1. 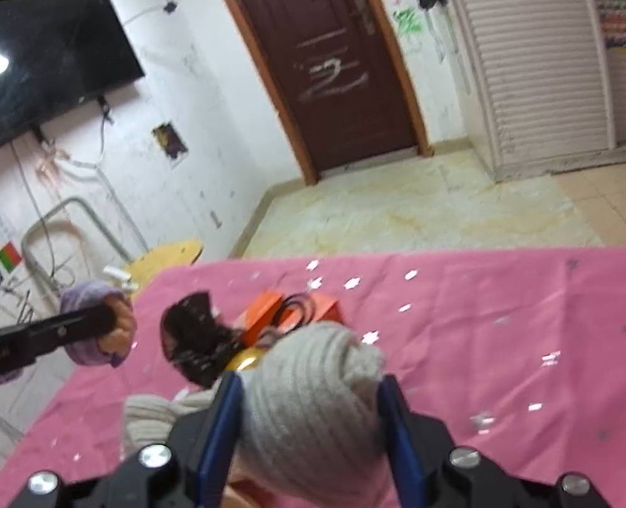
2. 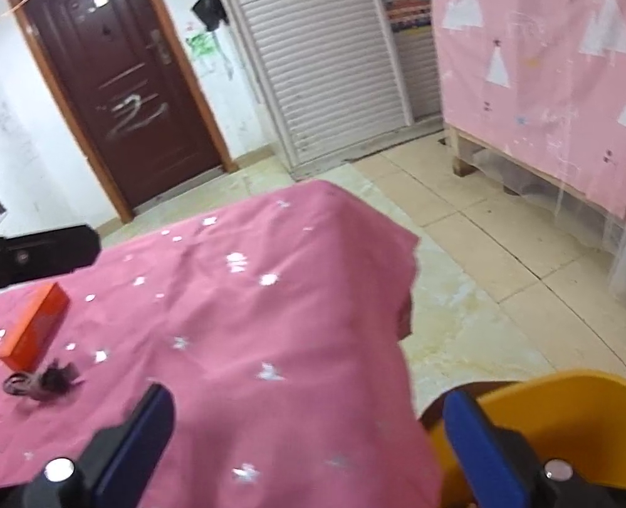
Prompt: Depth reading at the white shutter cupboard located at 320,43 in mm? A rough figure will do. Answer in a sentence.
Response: The white shutter cupboard located at 320,43 sits about 1741mm away.

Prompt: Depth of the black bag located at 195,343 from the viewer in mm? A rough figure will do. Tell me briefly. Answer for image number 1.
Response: Roughly 236mm from the viewpoint.

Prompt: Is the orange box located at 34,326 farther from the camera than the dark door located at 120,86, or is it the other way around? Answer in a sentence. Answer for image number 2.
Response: The dark door is farther.

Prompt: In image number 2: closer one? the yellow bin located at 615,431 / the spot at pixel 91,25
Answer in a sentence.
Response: Pretty sure it's the yellow bin located at 615,431.

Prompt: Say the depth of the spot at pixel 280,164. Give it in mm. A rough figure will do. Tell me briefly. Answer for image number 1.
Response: About 2661mm.

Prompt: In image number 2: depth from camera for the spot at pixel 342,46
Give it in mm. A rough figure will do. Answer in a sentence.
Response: That's 1773mm.

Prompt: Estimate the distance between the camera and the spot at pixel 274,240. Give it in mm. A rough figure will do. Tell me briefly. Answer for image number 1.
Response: 2197mm.

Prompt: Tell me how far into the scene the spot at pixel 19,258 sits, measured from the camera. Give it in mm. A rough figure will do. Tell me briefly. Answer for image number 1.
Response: Somewhere near 904mm.

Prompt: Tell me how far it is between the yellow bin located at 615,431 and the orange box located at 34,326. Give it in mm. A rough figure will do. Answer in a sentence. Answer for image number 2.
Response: I'd say 489mm.

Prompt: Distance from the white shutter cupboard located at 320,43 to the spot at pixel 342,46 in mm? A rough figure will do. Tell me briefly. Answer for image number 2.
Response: roughly 116mm

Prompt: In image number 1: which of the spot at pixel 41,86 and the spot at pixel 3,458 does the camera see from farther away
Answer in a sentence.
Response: That's the spot at pixel 41,86.

